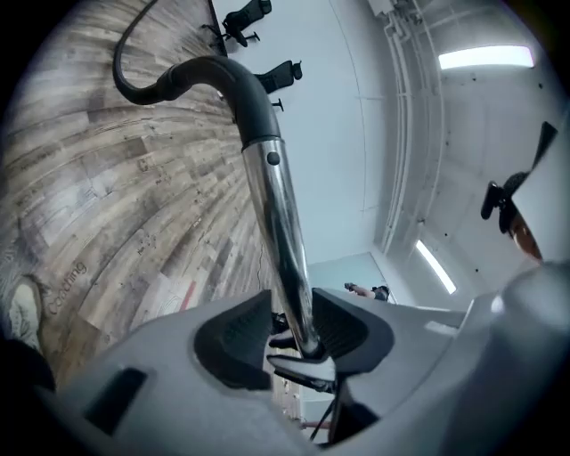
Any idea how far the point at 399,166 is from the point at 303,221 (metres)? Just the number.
2.36
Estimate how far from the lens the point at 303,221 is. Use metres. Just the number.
3.19
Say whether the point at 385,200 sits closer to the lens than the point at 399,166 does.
no
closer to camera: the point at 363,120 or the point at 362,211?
point at 363,120
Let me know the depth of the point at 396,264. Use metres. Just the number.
2.96
